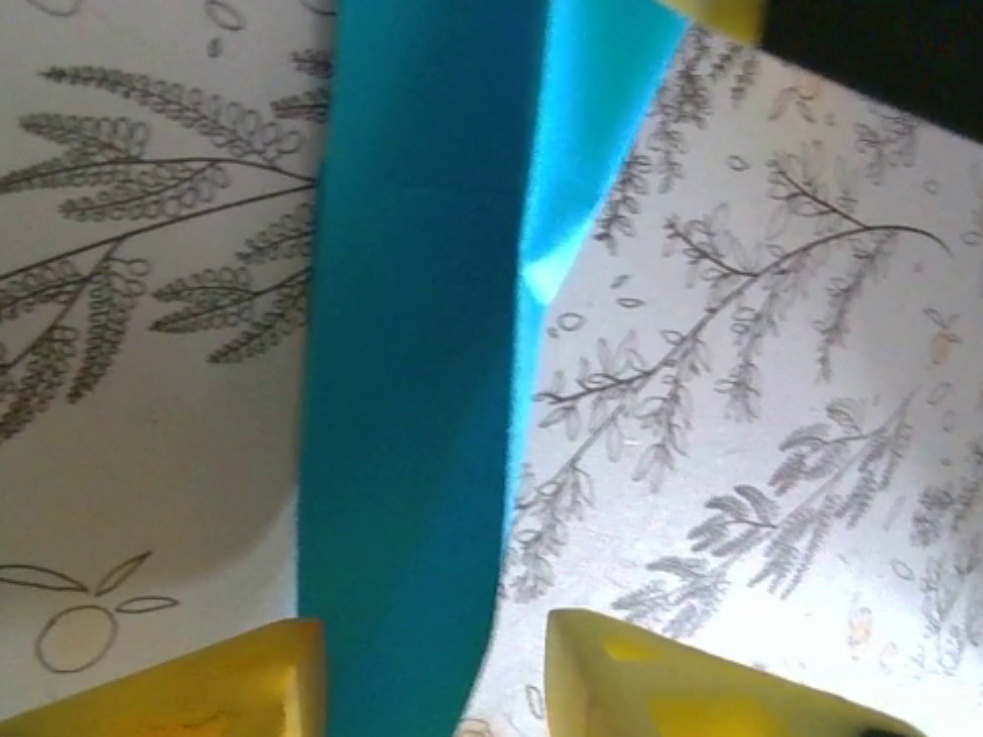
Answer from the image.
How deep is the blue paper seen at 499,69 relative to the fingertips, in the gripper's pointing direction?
about 3.5 cm
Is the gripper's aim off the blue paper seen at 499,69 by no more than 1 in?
no
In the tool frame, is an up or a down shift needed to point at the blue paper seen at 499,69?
up
